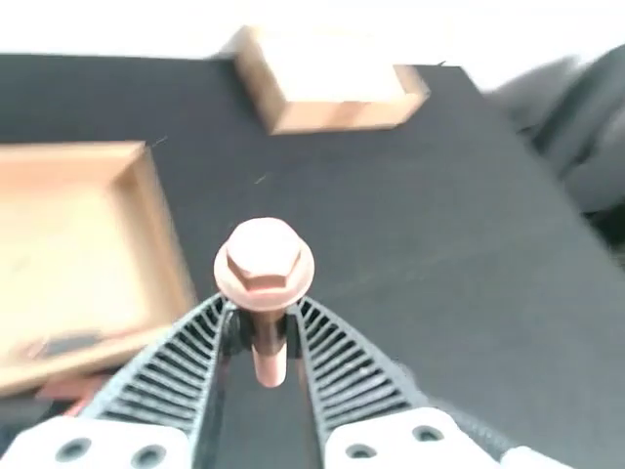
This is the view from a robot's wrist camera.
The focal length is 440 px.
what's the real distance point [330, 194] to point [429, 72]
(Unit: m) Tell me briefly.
Best guess: 0.306 m.
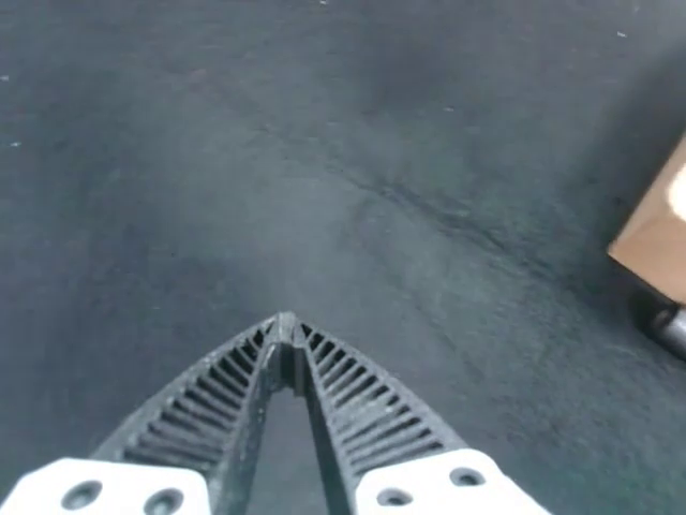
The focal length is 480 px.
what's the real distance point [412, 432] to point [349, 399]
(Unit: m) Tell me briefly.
Best guess: 0.016 m.
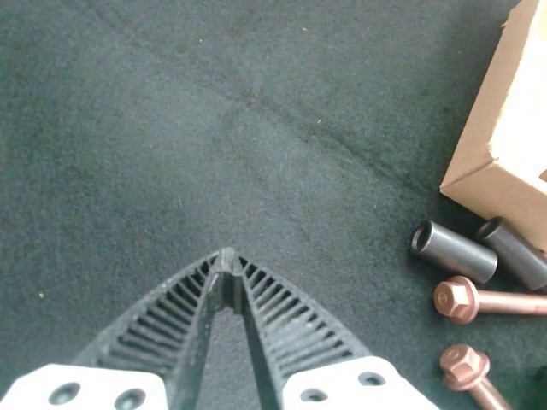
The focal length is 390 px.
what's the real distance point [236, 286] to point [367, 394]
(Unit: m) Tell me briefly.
Best guess: 0.050 m.
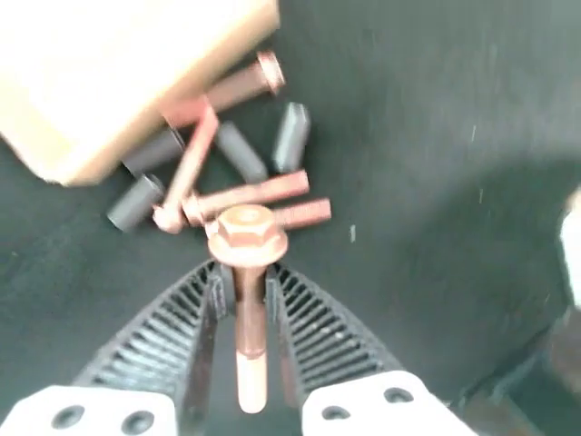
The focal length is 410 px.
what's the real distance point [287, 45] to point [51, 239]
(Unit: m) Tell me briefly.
Best guess: 0.187 m.
